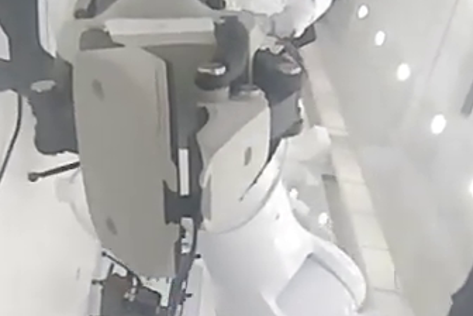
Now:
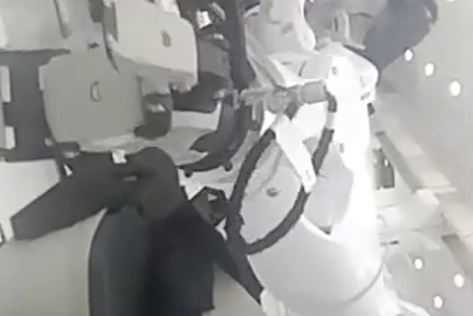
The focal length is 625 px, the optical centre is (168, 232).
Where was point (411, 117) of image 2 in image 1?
[332, 54]
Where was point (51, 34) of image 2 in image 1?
out of view
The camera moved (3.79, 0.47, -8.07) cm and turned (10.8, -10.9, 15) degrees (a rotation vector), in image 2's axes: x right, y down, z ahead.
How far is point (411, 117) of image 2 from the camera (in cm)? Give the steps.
Match in image 1: (332, 54)
Lens distortion: small
With the camera's turn undone = (332, 54) rotated by (-10.8, 10.9, -15) degrees = (417, 116)
Disparity in x = 417 − 411 = 6 px, too small to triangulate
Depth by eye ≈ 714.5 cm
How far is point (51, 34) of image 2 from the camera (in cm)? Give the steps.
Match in image 1: out of view, so can't triangulate
Depth by eye ≈ 256.9 cm
